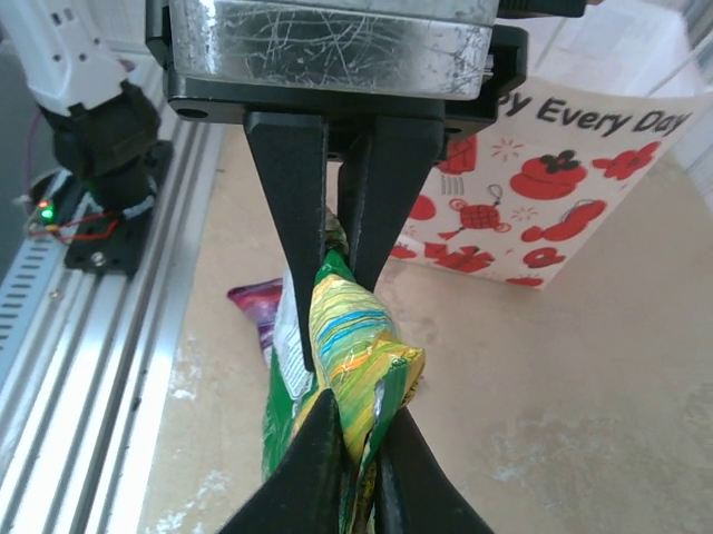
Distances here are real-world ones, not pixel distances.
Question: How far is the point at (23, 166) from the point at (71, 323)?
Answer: 9 inches

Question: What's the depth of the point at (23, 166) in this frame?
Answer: 20 inches

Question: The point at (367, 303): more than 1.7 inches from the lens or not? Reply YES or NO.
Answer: YES

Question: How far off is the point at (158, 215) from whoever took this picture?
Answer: 20 inches

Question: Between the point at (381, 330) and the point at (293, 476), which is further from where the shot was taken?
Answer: The point at (381, 330)

